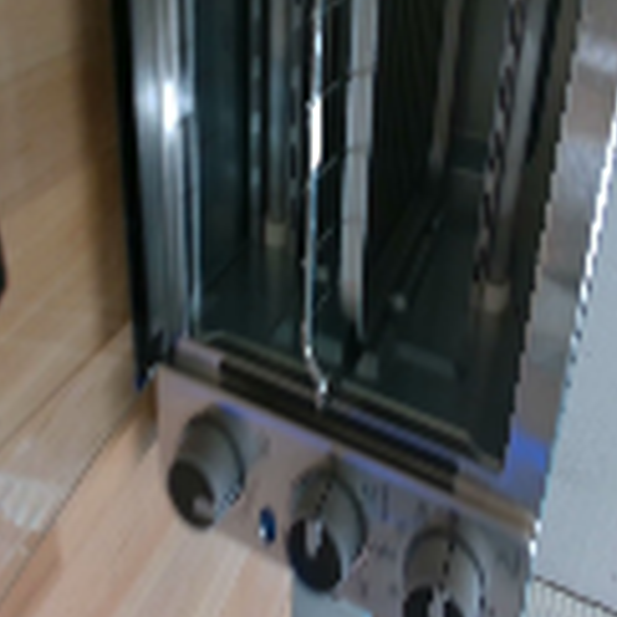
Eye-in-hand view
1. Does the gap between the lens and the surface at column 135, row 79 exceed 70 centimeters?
nope
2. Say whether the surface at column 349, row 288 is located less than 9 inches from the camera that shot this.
nope
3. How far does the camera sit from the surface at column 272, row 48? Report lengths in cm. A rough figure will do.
about 34 centimeters
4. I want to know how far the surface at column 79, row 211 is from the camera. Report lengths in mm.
about 284 millimeters
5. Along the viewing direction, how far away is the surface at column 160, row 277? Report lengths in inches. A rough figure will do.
about 12 inches
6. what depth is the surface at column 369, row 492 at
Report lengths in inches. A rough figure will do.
about 12 inches
